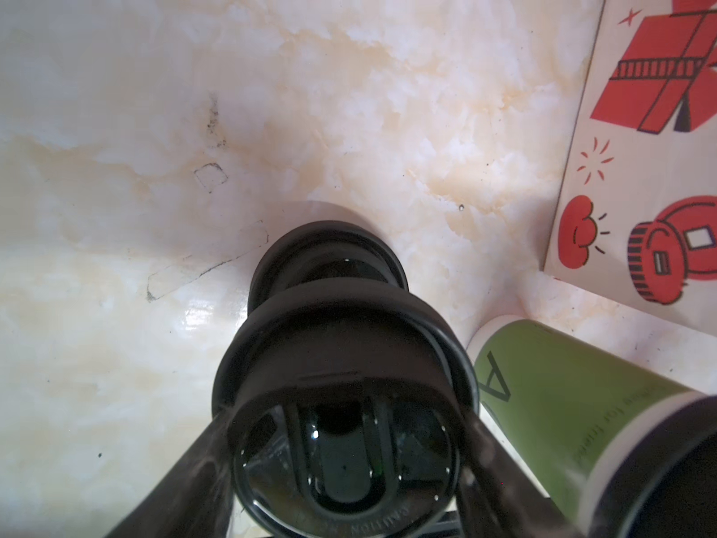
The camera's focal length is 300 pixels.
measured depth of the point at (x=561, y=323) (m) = 0.239
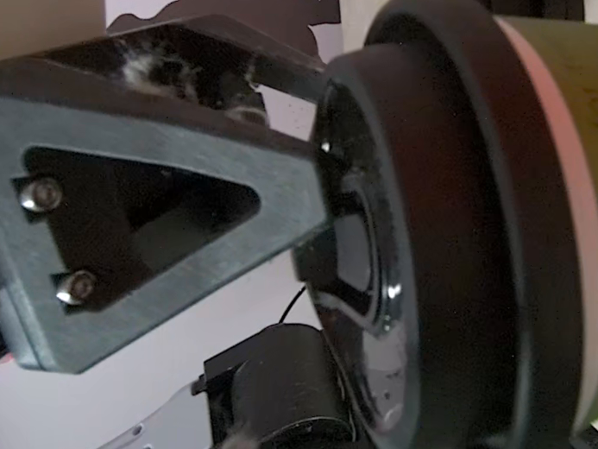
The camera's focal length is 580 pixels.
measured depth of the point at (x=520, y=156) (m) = 0.077
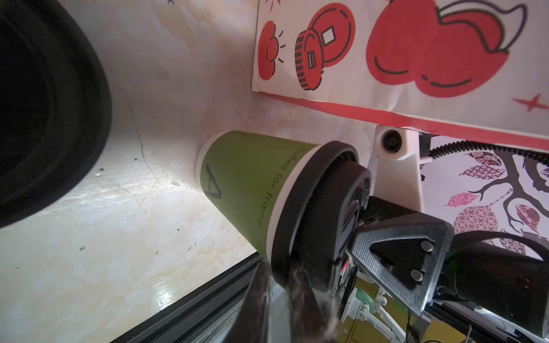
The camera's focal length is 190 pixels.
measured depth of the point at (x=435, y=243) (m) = 0.135
